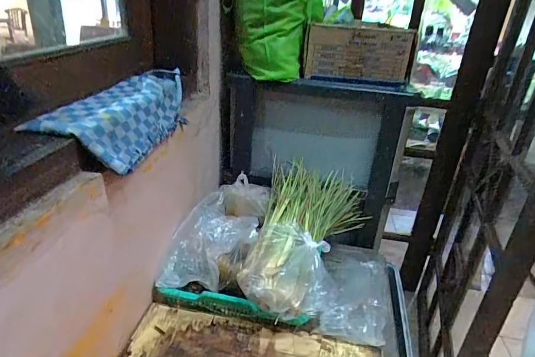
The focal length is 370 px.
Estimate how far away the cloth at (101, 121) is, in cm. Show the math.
Endpoints: (30, 132), (179, 69)
True size ≈ 27.5 cm
Size in the image = √((179 - 30)² + (132 - 69)²) = 162 px
Distance from the camera = focal length · true size / size in the image = 370 · 27.5 / 162 = 62.8 cm
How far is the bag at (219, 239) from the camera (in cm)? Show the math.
Endpoints: (241, 172), (182, 287)
True size ≈ 28.7 cm
Size in the image = √((241 - 182)² + (287 - 172)²) = 129 px
Distance from the camera = focal length · true size / size in the image = 370 · 28.7 / 129 = 82.3 cm
